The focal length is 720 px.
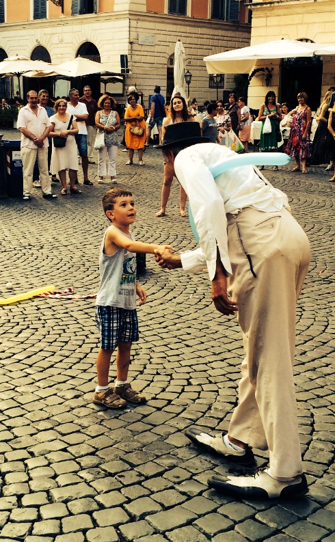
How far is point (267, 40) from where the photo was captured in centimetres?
2767

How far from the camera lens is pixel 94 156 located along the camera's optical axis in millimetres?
19609

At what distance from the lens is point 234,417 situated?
3.61 meters

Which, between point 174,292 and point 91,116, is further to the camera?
point 91,116

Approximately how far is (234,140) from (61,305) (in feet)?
30.8

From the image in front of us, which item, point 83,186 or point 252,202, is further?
point 83,186

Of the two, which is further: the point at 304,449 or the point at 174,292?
the point at 174,292

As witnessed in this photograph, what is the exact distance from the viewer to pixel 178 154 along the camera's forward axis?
3545 millimetres

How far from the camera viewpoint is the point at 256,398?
3.35m

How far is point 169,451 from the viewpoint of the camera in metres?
3.83

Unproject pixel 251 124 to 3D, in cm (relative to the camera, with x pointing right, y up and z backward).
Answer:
(222, 388, -1920)

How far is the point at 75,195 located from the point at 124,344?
8852 mm

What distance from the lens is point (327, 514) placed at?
3.23 m

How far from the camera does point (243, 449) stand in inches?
144

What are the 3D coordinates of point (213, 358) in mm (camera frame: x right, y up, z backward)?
(333, -632, -5227)

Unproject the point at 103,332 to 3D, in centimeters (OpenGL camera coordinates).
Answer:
(-38, -37, -432)

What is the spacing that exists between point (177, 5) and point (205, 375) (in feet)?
115

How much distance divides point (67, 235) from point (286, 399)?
22.4 feet

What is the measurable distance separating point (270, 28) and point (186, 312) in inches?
921

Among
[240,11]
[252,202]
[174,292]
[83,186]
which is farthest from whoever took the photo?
[240,11]

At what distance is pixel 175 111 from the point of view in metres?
10.4

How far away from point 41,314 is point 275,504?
11.4 feet

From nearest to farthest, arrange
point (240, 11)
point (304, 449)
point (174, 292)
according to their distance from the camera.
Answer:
point (304, 449) → point (174, 292) → point (240, 11)
